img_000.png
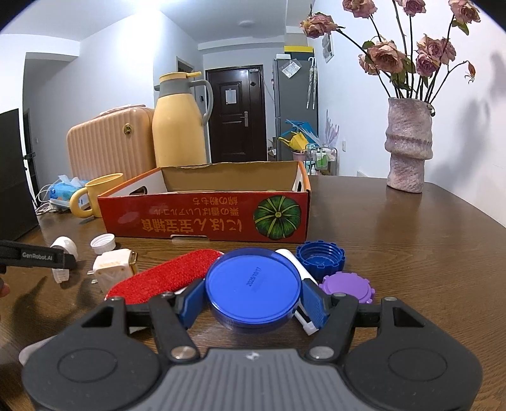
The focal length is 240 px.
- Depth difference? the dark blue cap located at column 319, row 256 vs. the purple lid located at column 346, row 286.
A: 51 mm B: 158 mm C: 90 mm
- A: 51 mm
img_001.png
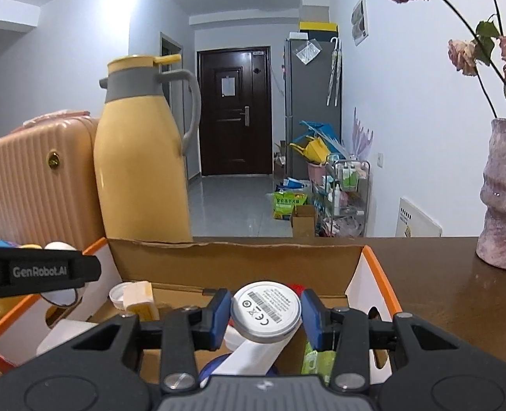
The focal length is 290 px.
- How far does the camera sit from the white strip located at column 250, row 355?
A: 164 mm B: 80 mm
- A: 164 mm
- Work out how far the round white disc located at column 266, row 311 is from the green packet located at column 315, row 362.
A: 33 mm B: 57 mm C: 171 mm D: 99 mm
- D: 99 mm
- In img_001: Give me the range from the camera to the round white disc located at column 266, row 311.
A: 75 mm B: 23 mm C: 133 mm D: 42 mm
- C: 133 mm
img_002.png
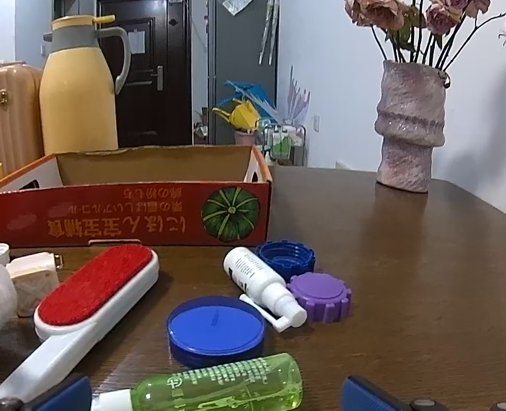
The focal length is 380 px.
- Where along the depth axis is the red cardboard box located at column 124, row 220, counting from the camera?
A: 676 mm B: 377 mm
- B: 377 mm
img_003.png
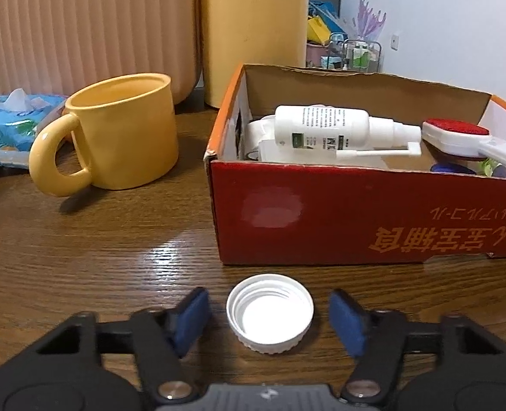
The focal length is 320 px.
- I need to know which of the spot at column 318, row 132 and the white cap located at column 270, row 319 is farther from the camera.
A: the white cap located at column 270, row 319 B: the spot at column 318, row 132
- B: the spot at column 318, row 132
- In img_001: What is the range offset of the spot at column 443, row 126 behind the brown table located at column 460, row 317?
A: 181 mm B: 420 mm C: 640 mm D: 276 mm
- C: 640 mm
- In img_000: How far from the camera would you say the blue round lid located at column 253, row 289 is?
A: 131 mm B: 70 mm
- A: 131 mm
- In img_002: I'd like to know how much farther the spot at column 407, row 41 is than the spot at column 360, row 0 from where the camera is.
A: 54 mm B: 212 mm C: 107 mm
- C: 107 mm
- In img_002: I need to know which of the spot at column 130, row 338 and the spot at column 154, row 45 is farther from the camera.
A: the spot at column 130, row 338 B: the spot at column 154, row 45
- B: the spot at column 154, row 45
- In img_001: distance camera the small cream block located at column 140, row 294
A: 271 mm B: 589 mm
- A: 271 mm
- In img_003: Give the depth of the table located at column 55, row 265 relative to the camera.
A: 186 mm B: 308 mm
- A: 186 mm
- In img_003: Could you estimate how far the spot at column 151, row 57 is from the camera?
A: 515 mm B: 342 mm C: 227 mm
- B: 342 mm
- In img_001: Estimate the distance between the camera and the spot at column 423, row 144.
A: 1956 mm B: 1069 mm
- B: 1069 mm
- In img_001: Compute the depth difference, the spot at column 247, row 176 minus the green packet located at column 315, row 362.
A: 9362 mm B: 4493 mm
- B: 4493 mm
